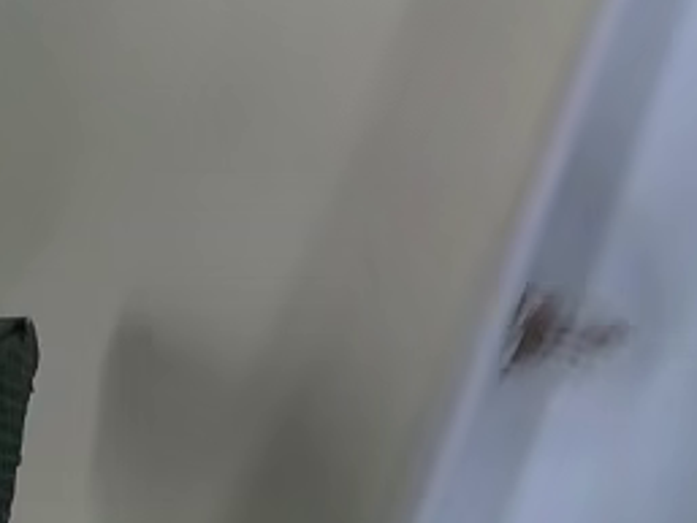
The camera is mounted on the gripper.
how about the spot at <565, 364>, is it farther than 300 mm from the camera
a) No
b) Yes
=> a
how about the spot at <451, 31>, is it farther than 80 mm from the camera
a) No
b) Yes
=> b
how about the spot at <52, 33>, is it farther than 300 mm from the camera
a) Yes
b) No
=> b
how about the spot at <104, 291>, is it farther than 60 mm from the camera
a) No
b) Yes
=> b
how about the spot at <337, 443>, is it farther than 100 mm from the camera
a) Yes
b) No
=> a
